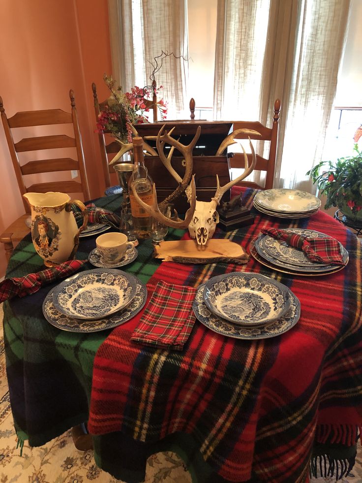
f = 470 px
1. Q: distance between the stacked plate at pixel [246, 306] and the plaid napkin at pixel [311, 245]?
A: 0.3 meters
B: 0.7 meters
A
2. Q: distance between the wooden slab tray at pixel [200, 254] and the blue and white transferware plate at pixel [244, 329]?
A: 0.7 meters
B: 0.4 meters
B
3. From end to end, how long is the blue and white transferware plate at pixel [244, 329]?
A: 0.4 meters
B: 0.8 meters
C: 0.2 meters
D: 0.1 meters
C
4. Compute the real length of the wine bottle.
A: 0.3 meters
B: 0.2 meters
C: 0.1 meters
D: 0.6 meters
A
